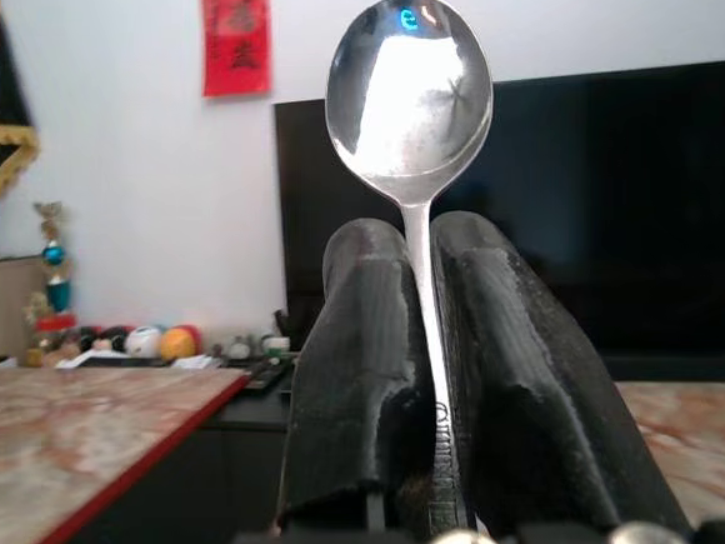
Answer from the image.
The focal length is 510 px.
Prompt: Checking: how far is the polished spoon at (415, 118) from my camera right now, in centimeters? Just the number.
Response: 11.0

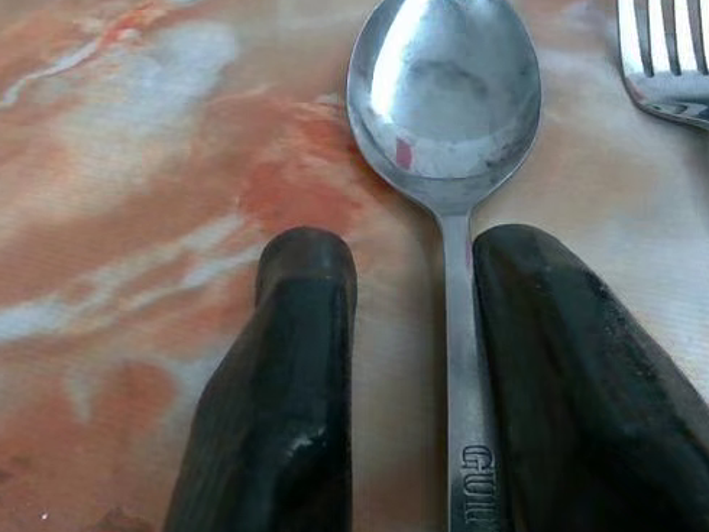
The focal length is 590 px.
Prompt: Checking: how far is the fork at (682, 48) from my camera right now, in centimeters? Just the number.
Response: 14.3

